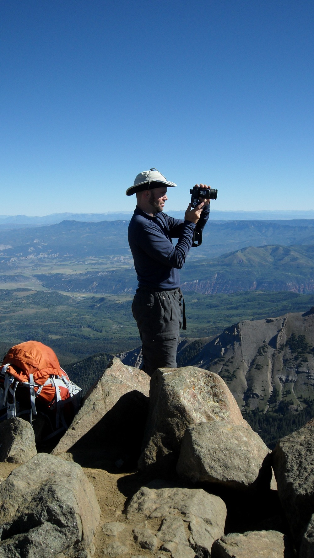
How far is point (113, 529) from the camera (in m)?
4.168
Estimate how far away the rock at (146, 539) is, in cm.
394.3
